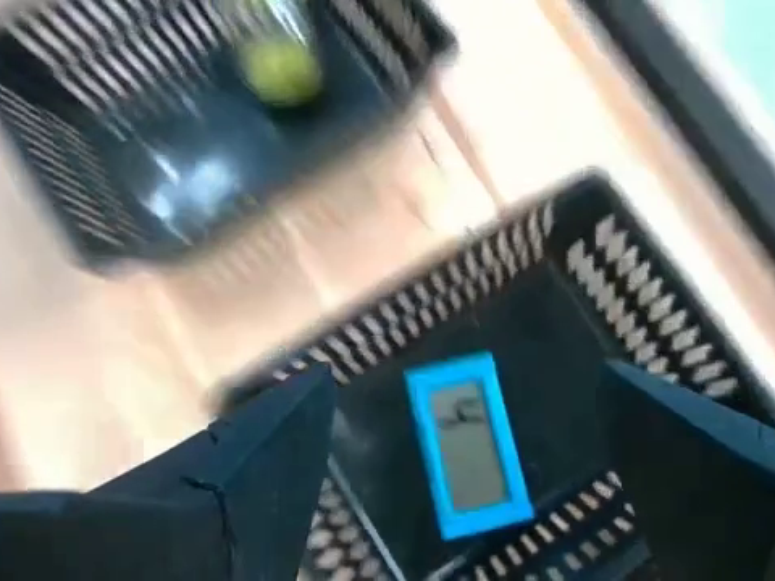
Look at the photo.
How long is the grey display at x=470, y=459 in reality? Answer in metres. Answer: 0.045
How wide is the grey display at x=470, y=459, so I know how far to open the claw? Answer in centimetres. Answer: 2.1
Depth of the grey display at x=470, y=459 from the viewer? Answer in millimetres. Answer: 199
